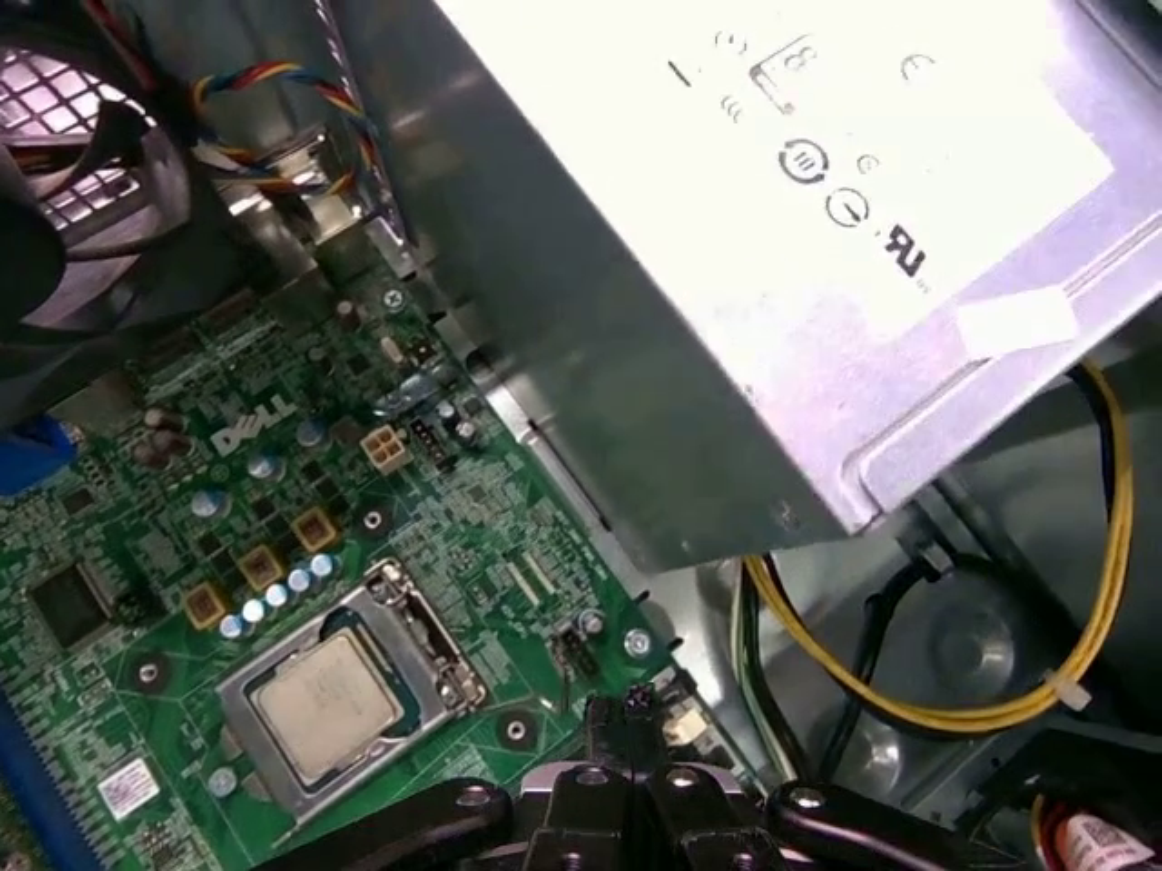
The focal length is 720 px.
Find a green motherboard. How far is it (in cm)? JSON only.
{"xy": [300, 594], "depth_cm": 20.9}
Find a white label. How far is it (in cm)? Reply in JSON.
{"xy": [131, 784], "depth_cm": 19.7}
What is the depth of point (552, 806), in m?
0.097
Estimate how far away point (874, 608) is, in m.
0.233
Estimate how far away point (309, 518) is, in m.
0.211
